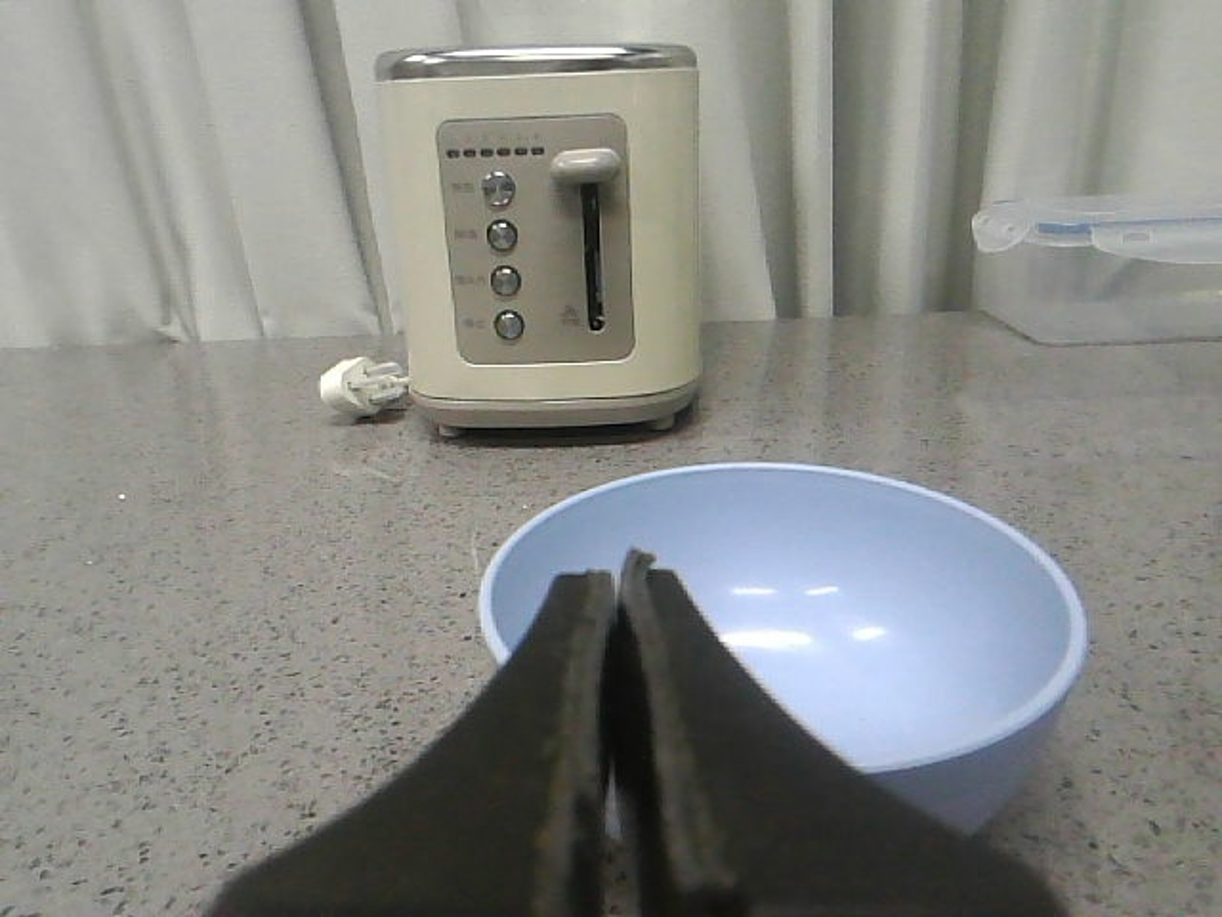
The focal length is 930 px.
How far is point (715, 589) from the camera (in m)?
0.275
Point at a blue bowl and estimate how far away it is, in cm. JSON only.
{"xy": [821, 612], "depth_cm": 27.2}
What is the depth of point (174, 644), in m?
0.307
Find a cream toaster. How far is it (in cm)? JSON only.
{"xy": [545, 230], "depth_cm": 41.7}
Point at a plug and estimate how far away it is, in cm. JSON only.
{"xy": [359, 388], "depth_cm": 49.6}
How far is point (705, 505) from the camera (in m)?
0.278
